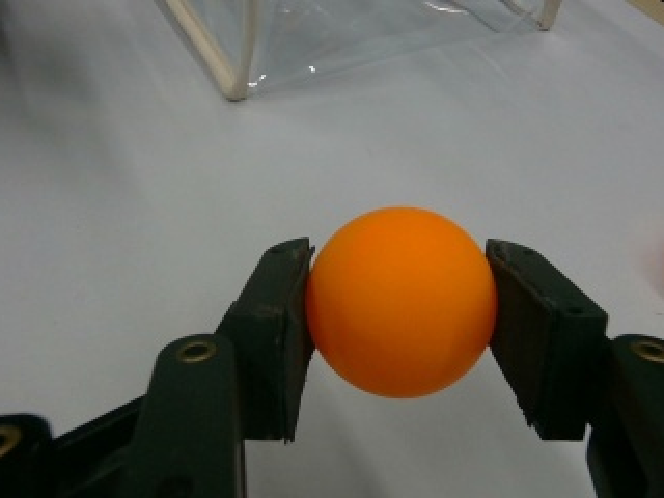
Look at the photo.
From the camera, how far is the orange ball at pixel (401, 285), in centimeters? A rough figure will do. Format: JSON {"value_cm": 8}
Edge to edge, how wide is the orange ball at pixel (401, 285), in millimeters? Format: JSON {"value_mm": 36}
